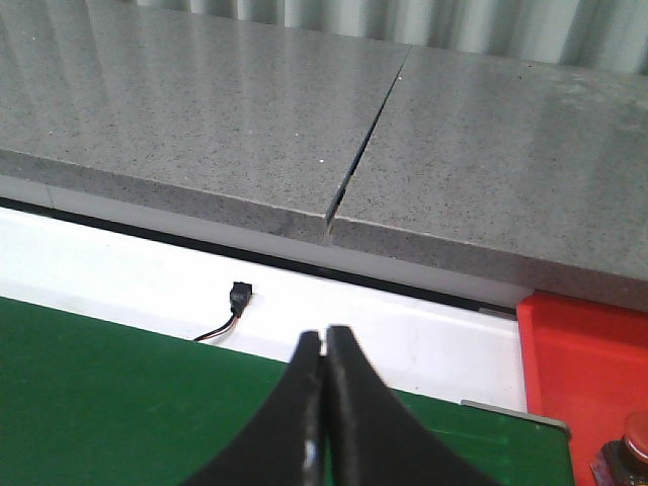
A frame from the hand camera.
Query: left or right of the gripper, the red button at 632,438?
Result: right
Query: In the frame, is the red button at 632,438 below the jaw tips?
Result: yes
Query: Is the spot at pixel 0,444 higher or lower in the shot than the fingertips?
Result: lower
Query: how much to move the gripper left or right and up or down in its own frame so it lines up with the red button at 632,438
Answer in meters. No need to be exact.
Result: right: 0.22 and down: 0.19
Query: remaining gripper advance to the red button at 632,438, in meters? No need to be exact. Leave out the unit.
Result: 0.19
